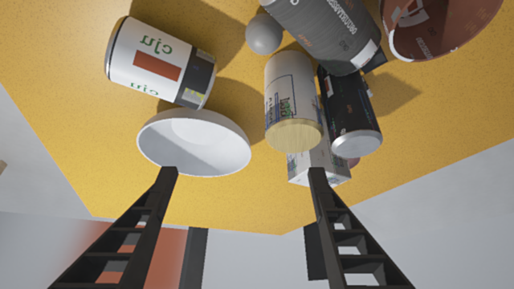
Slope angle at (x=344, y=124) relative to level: 90°
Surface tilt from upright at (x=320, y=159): 0°
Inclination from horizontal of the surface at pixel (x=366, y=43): 36°
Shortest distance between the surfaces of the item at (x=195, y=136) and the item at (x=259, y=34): 0.12m
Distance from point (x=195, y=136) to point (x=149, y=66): 0.23m
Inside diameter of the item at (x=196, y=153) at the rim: 0.19m
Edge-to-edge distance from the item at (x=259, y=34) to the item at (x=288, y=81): 0.02m
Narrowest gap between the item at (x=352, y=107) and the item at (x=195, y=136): 0.14m
